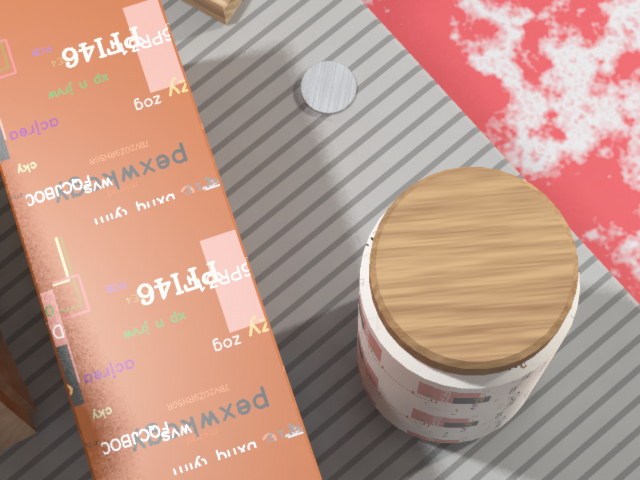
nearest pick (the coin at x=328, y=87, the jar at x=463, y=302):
the jar
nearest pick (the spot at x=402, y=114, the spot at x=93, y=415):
the spot at x=93, y=415
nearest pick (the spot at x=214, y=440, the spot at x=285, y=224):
the spot at x=214, y=440
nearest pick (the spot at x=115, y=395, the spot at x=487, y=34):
the spot at x=115, y=395
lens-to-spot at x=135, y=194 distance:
51.5 cm
